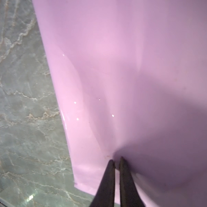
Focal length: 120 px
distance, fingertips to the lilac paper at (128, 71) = 7.1 cm
